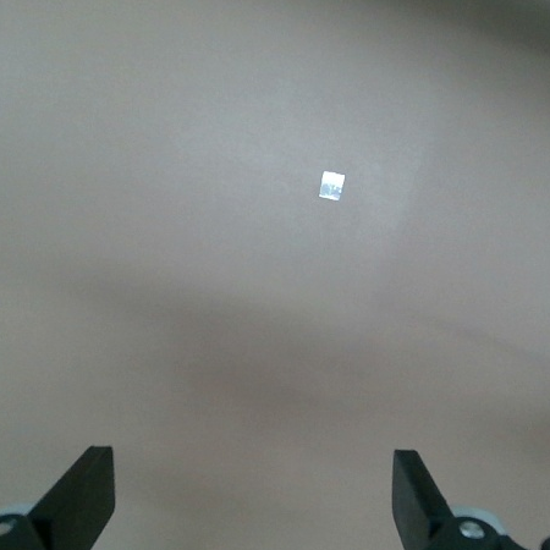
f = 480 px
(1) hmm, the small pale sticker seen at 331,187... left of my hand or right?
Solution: Looks like right.
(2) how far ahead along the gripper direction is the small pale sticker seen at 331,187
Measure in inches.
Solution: Approximately 15.4 inches.
